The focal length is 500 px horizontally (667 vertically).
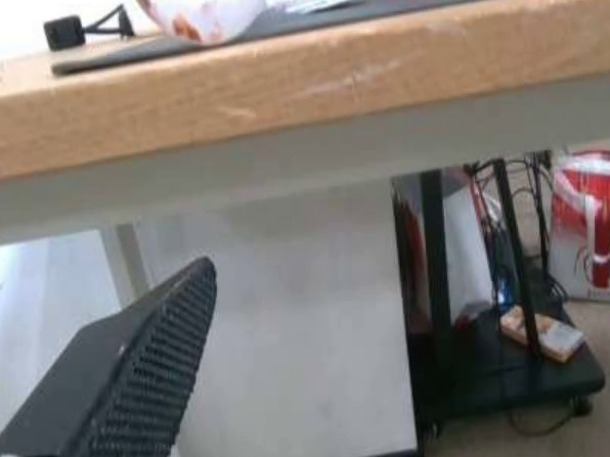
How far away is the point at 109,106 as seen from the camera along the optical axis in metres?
0.18

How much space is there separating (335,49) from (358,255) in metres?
0.75

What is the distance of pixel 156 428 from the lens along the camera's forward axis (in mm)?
95

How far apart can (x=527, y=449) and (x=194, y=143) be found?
103.3cm

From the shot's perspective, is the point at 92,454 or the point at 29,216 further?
the point at 29,216

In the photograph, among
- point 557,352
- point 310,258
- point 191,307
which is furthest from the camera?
point 557,352

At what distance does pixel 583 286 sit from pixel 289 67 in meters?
1.42

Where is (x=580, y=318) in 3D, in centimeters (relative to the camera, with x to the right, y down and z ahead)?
(77.1, 19.1, 130.0)

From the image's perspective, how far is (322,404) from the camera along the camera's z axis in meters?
1.00

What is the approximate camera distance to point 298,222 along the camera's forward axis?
898 mm

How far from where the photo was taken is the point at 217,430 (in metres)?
1.04

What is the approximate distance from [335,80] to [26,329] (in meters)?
1.00

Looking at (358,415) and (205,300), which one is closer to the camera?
(205,300)

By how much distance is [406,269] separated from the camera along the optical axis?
121.4 cm

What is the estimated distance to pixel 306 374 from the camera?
984mm

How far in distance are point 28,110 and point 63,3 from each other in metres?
0.76

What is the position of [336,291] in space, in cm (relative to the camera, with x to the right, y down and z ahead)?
(6.3, 8.9, 92.9)

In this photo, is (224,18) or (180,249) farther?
(180,249)

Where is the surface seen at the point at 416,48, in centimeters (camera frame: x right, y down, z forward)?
(3.7, -4.5, 16.2)

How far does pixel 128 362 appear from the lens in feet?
0.29

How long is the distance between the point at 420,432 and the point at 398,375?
14.4 centimetres

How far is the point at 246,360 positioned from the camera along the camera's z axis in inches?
38.81

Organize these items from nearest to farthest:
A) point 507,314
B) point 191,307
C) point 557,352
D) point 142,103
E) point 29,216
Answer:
1. point 191,307
2. point 142,103
3. point 29,216
4. point 557,352
5. point 507,314
